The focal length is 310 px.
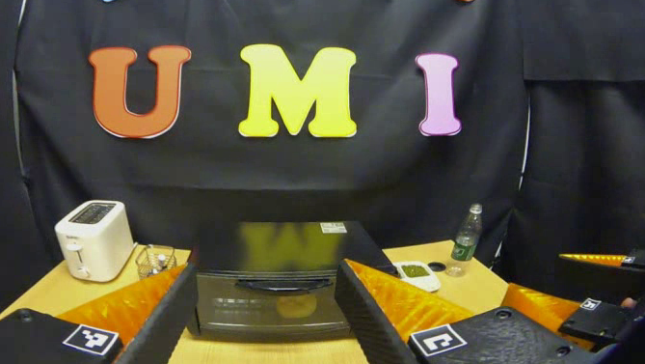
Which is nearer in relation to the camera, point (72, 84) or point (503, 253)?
point (72, 84)

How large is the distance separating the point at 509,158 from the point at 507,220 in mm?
263

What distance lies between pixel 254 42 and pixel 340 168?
1.486ft

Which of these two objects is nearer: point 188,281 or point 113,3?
point 188,281

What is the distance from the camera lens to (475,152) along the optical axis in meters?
0.899

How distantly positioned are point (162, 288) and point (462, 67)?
0.972 metres

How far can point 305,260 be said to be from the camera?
1.437 ft

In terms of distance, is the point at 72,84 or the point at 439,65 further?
the point at 439,65

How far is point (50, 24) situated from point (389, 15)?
3.317 ft

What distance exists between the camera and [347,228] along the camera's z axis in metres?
0.559

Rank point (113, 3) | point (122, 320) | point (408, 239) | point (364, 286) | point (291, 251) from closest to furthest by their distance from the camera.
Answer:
1. point (122, 320)
2. point (364, 286)
3. point (291, 251)
4. point (113, 3)
5. point (408, 239)

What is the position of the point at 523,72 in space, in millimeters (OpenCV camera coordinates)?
(708, -375, 830)

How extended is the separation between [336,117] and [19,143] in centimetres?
93.0

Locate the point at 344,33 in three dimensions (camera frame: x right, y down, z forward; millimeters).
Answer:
(75, -463, 766)

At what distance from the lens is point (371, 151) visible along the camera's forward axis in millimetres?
844

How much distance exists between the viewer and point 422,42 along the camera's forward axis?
808 millimetres

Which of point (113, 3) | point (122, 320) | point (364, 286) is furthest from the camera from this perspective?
point (113, 3)

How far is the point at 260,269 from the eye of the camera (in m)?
0.401

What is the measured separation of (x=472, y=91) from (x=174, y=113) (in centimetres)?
89.0

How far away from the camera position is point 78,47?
0.565 metres

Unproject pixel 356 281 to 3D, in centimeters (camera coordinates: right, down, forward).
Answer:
(1.7, 5.3, 13.7)

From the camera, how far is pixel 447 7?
2.580 ft

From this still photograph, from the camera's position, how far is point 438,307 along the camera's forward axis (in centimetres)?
10.7
